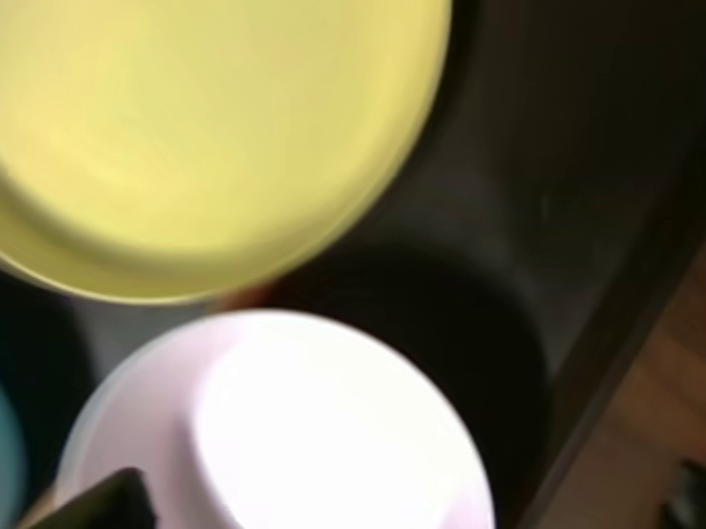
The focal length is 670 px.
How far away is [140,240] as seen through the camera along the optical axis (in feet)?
0.736

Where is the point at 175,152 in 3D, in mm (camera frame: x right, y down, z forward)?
(-57, -36, 222)

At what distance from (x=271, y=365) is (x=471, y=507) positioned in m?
0.074

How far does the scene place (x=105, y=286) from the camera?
0.218 metres

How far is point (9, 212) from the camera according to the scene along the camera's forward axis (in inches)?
8.96

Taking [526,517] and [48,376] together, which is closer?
[526,517]

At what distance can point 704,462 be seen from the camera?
203mm

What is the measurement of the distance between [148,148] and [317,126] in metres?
0.057

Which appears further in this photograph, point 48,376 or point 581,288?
point 48,376

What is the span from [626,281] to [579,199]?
1.17 inches

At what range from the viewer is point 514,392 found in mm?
211

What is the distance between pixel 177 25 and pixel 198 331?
0.339 feet

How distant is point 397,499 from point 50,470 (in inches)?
4.82

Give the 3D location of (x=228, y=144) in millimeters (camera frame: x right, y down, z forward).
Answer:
(-39, -39, 218)

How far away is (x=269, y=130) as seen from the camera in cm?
21.5

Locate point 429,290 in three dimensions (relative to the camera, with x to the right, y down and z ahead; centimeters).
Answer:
(2.5, 0.8, 21.4)

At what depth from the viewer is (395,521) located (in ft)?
0.691

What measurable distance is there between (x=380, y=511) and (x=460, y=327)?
6.5 cm

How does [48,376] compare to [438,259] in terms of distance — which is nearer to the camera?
[438,259]

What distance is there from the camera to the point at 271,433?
217 millimetres

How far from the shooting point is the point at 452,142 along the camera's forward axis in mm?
211
